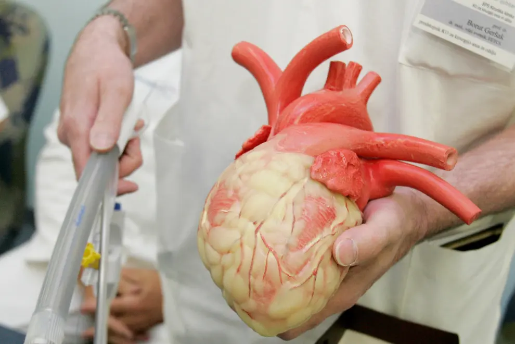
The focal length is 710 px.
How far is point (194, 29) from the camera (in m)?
0.676
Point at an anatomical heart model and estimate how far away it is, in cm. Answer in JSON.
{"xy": [306, 186], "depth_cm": 48.0}
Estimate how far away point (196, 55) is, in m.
0.682
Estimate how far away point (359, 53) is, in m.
0.616
